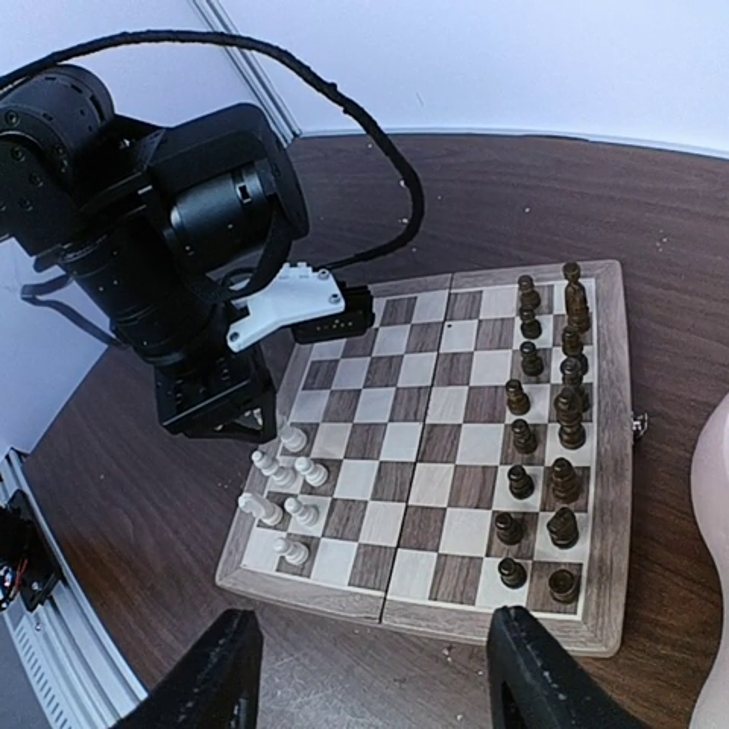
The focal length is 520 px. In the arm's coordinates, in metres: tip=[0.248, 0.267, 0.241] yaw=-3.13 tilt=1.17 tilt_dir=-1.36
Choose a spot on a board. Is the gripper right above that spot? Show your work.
Board: pixel (400, 406)
Going straight down, the gripper lands at: (538, 684)
Gap right in the image ≈ -0.067 m
Gap up in the image ≈ 0.205 m
Image right, in the arm's axes = (cos(yaw), sin(yaw)) = (cos(-3.13), sin(-3.13)) = (-1.000, -0.012)
Image up, in the arm's axes = (-sin(yaw), cos(yaw)) = (0.012, -1.000)
Move = gap right · image right + gap up · image up = -0.067 · (-1.000, -0.012) + 0.205 · (0.012, -1.000) = (0.069, -0.204) m
Goal = tip + move = (0.248, 0.267) + (0.069, -0.204) = (0.317, 0.063) m
Distance to move = √(0.069² + (-0.204)²) = 0.215 m
Lined up (within 0.02 m)? 0.215 ≥ 0.02, so no
